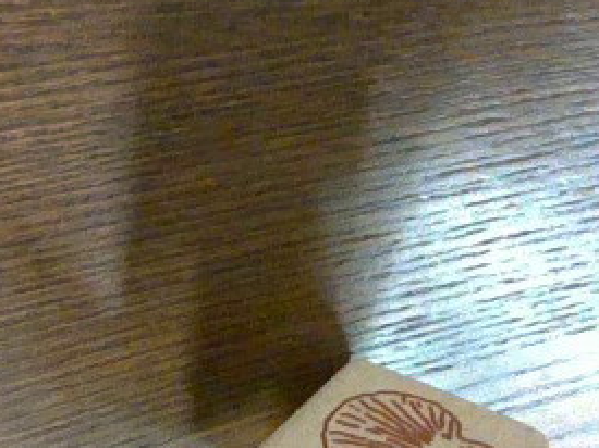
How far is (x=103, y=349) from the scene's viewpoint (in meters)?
0.094

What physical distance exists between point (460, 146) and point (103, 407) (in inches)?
2.48

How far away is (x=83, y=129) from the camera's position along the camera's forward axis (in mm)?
82

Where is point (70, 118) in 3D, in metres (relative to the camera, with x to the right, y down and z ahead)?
(-0.027, -0.012, 0.081)

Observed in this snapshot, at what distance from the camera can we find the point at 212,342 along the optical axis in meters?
0.101

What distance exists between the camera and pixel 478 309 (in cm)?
11.9

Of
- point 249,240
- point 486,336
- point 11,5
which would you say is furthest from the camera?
point 486,336

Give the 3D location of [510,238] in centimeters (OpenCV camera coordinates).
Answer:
(3.2, 0.2, 11.5)

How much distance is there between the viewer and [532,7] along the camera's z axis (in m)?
0.101

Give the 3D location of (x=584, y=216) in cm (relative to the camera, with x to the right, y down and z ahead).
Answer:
(4.5, -0.1, 12.0)

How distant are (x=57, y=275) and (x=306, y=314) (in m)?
0.037

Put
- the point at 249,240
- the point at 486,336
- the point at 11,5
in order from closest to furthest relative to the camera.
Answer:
the point at 11,5 < the point at 249,240 < the point at 486,336

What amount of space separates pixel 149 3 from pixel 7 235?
33 mm

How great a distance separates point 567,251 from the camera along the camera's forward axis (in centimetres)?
12.1

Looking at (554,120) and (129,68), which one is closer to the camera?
(129,68)

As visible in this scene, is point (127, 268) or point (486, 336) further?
point (486, 336)

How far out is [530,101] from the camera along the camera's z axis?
10.7 cm

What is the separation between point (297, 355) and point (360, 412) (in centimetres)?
1.4

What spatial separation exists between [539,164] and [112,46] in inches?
2.62

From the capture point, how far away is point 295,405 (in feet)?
0.367

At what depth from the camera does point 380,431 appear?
95mm

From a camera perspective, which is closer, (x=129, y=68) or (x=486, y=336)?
(x=129, y=68)
